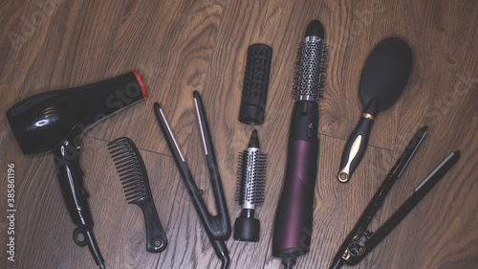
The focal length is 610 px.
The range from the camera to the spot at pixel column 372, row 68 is 0.939 m.
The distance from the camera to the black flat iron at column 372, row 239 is 0.897 m.
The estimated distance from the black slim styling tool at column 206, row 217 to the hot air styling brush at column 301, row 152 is 0.170 m.
